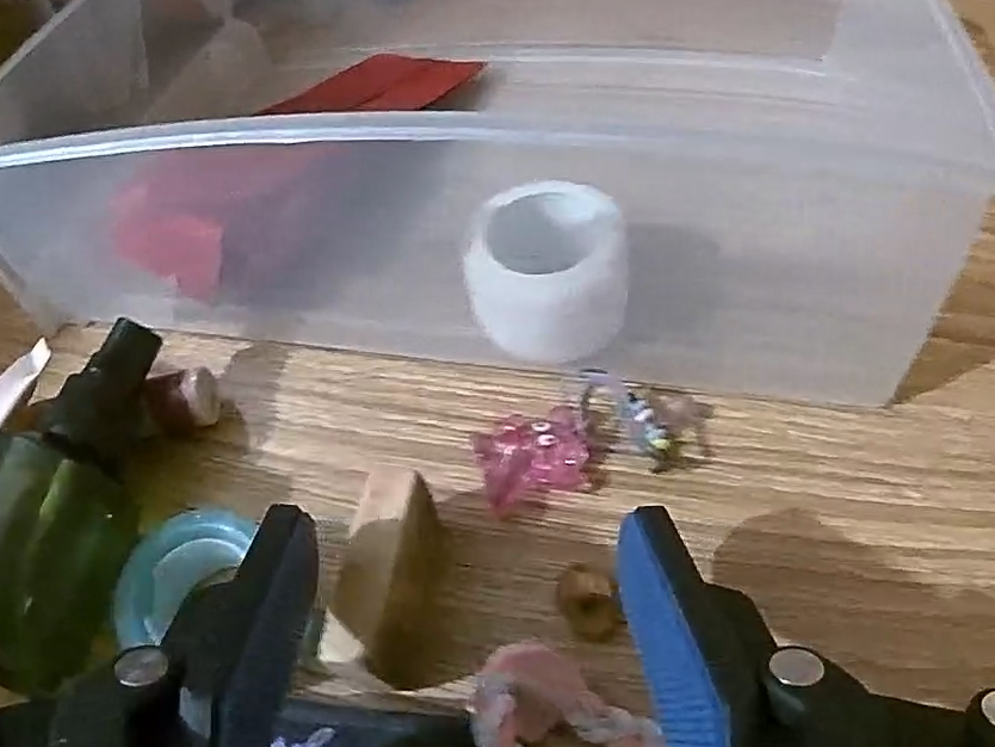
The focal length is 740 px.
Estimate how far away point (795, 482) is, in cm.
14.5
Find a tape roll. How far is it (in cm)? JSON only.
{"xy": [544, 270], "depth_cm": 14.2}
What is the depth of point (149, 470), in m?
0.18
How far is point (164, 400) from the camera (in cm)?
17.7
